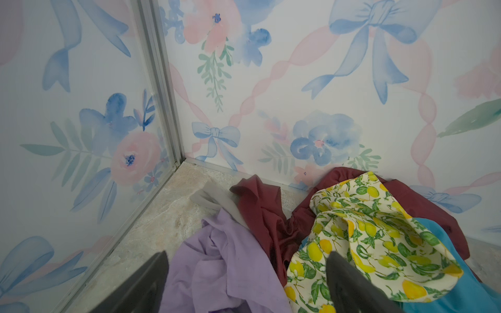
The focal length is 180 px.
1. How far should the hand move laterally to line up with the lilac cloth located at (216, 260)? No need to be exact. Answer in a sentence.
The TCP must translate sideways to align with the lilac cloth located at (216, 260), by 5 centimetres left.
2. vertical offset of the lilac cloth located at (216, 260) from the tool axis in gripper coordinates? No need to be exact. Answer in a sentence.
For the arm to point straight at the lilac cloth located at (216, 260), its up/down shift in the gripper frame is 17 centimetres down.
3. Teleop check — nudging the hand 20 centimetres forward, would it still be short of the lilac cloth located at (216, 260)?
No
